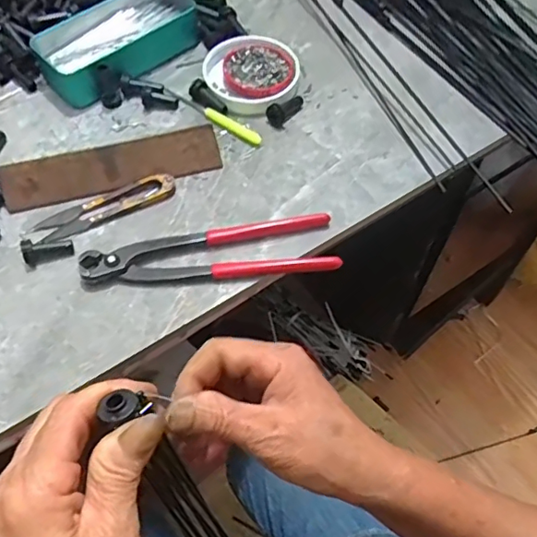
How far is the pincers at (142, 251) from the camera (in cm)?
43.3
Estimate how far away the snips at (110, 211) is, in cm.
45.5
